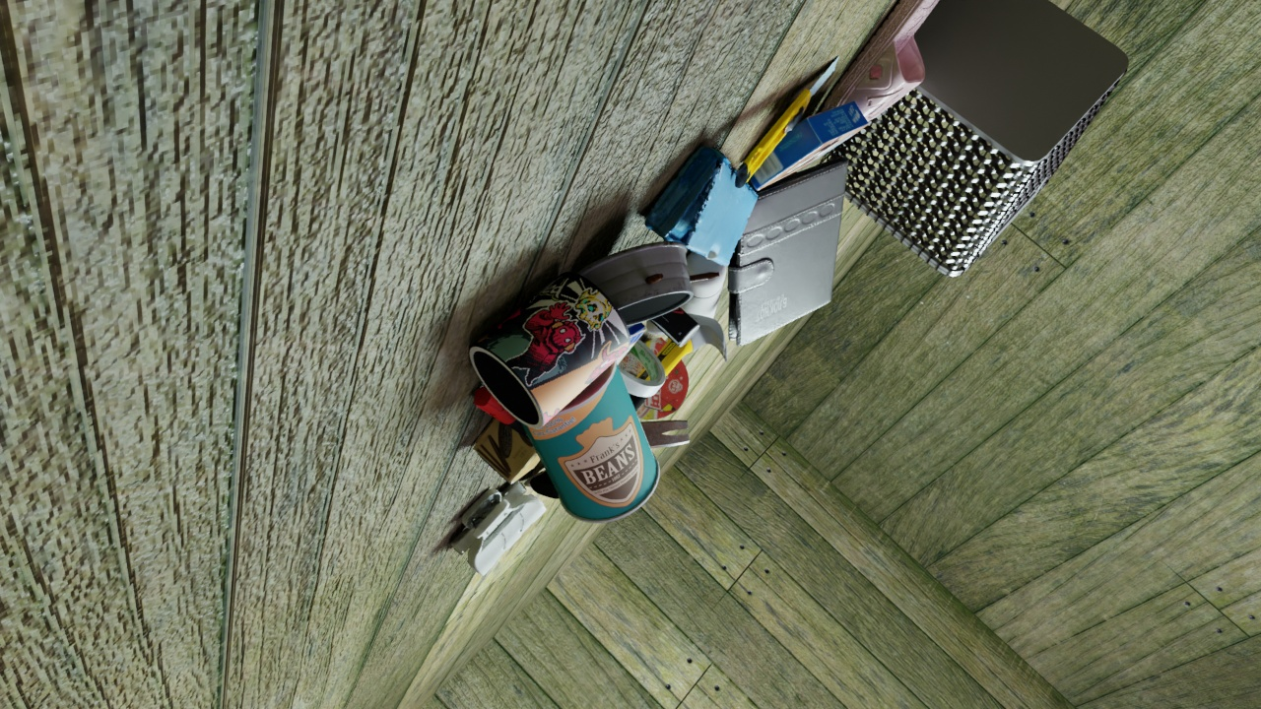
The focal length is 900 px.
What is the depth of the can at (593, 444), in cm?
80.5
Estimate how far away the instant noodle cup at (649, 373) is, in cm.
122.2
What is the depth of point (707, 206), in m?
0.855
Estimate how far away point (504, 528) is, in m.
1.130
